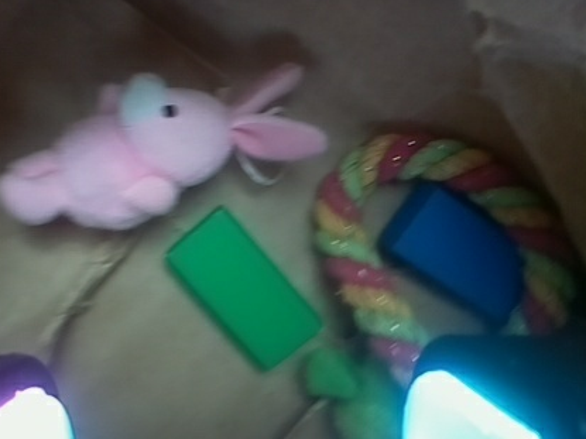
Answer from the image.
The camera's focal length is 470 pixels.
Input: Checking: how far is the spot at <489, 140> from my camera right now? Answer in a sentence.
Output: The depth is 0.171 m.
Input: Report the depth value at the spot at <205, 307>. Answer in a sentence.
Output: It's about 0.180 m away.
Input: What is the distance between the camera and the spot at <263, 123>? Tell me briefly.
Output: Looks like 0.156 m.
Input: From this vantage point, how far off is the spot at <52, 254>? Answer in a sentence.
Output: The spot at <52, 254> sits about 0.174 m away.
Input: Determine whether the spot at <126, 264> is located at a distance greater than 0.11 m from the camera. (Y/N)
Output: Y
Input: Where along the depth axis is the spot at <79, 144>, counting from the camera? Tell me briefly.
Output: Looks like 0.148 m.
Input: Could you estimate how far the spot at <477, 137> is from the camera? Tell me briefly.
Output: Maybe 0.173 m.
